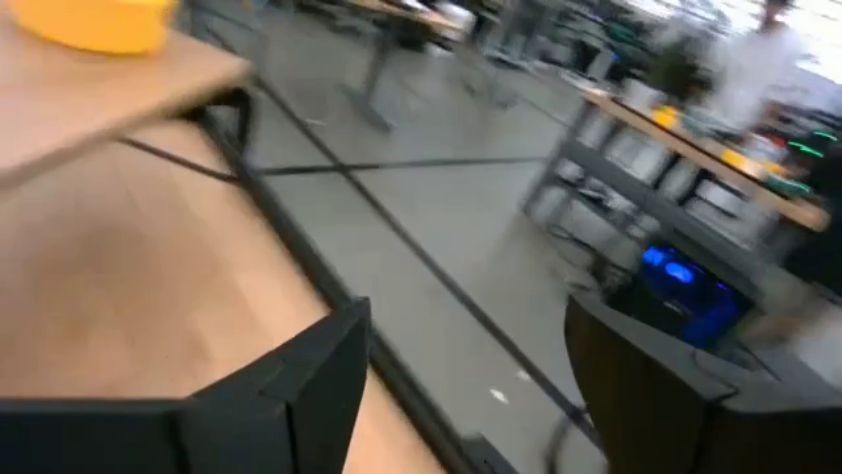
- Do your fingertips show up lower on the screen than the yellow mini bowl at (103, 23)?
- Yes.
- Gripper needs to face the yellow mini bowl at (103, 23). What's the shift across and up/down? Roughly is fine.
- 26 cm to the left and 10 cm up to line up with the yellow mini bowl at (103, 23).
